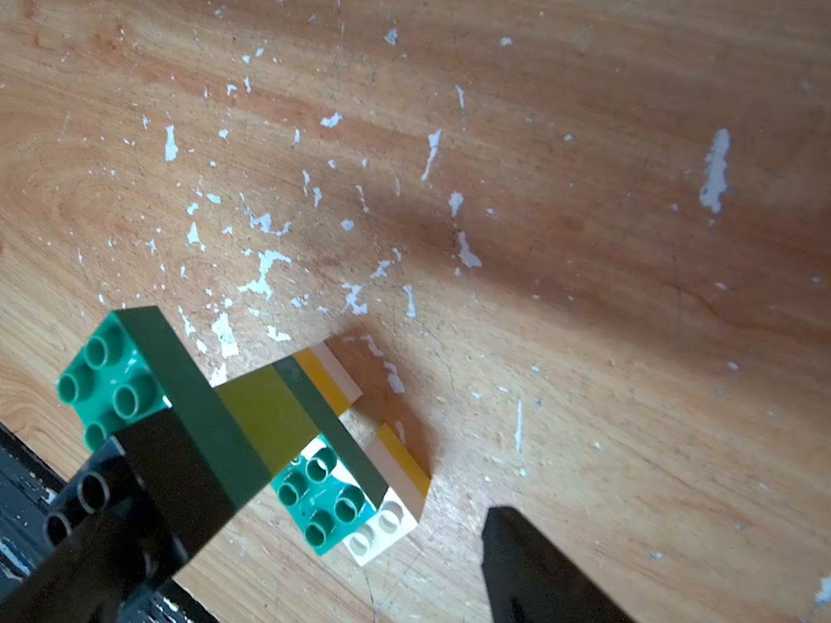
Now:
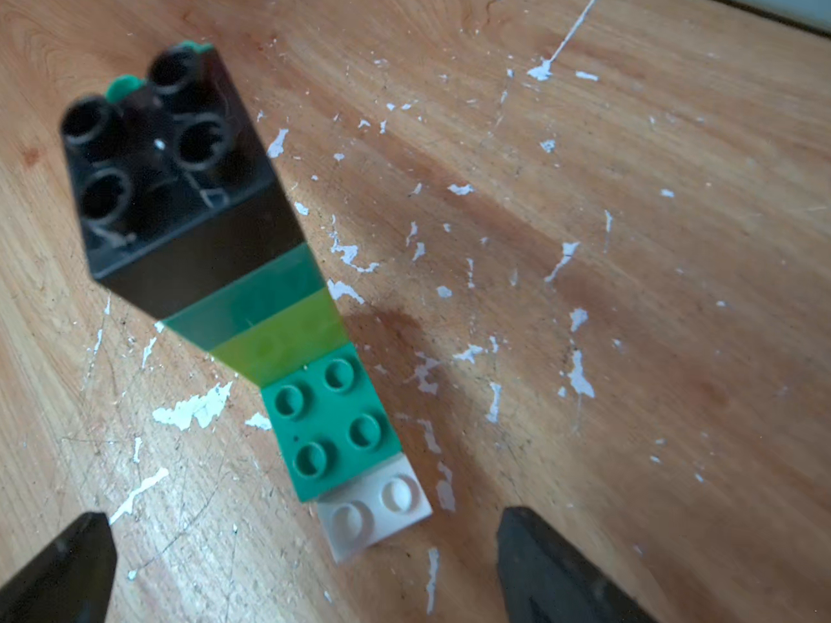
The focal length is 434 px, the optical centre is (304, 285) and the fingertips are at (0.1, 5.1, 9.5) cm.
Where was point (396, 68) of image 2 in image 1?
[236, 11]
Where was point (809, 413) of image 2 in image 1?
[649, 209]
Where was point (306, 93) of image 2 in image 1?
[171, 78]
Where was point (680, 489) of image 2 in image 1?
[558, 312]
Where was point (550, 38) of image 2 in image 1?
out of view
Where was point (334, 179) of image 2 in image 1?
[228, 157]
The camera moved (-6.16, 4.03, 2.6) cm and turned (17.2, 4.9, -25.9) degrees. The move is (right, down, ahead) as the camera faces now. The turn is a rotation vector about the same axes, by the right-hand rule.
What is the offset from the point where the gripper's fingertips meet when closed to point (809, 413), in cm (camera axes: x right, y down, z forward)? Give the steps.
Match in image 1: (649, 209)
Lens distortion: small
Corrected for the turn = (649, 209) rotated by (-17.2, -4.9, 25.9) degrees = (576, 485)
Shift in x = 576 − 809 = -233 px
Pixels from centre = 576 − 304 = 272 px
Depth = (focal length × move right − pixels from centre × move ahead) ÷ shift = (434 × (-6.16) − 272 × 2.6) ÷ (-233) = (-2673.44 − 707.2) ÷ (-233) = -3380.64 ÷ (-233) = 14.5 cm
Right of the camera ≈ 16.9 cm
Down from the camera ≈ 4.0 cm
From the fingertips = (right, down, depth) − fingertips = (16.9, 4.0, 14.5) − (0.1, 5.1, 9.5) = (16.8, -1.1, 5.0) cm
Would closing now pinch that exact spot? no
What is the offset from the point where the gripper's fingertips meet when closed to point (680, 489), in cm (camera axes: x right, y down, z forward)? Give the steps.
Match in image 1: (558, 312)
Lens distortion: small
Corrected for the turn = (558, 312) rotated by (-17.2, -4.9, 25.9) degrees = (466, 551)
Shift in x = 466 − 680 = -214 px
Pixels from centre = 466 − 304 = 162 px
Depth = (focal length × move right − pixels from centre × move ahead) ÷ shift = (434 × (-6.16) − 162 × 2.6) ÷ (-214) = (-2673.44 − 421.2) ÷ (-214) = -3094.64 ÷ (-214) = 14.5 cm
Right of the camera ≈ 12.6 cm
Down from the camera ≈ 6.3 cm
From the fingertips = (right, down, depth) − fingertips = (12.6, 6.3, 14.5) − (0.1, 5.1, 9.5) = (12.5, 1.2, 5.0) cm
Would closing now pinch that exact spot? no
